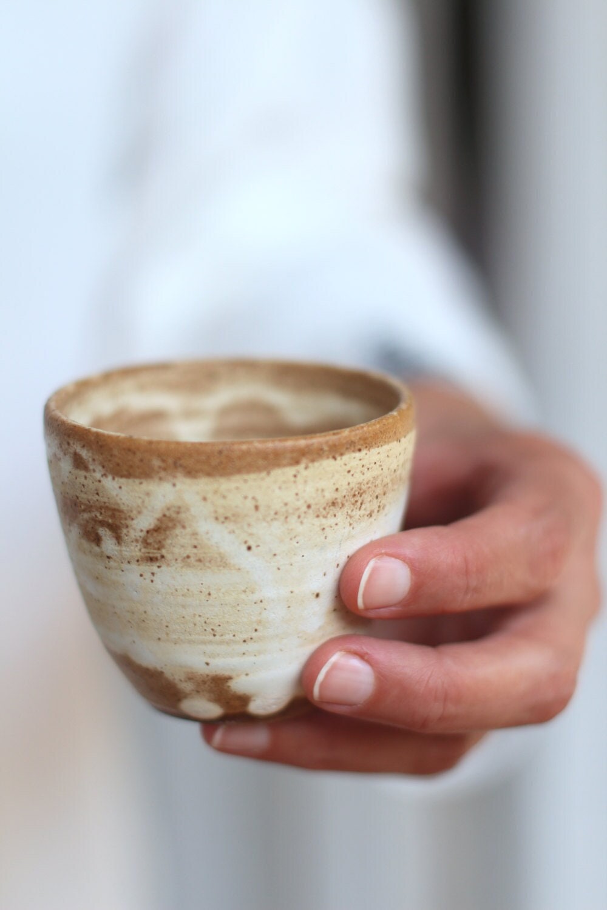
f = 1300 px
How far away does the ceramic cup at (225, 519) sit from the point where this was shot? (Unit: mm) 251 mm
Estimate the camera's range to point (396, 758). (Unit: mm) 333 mm
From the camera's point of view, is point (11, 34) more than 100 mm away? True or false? true
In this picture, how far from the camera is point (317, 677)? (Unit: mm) 272 mm
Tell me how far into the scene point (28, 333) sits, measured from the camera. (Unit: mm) 376 mm
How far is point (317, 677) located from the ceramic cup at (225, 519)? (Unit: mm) 44 mm
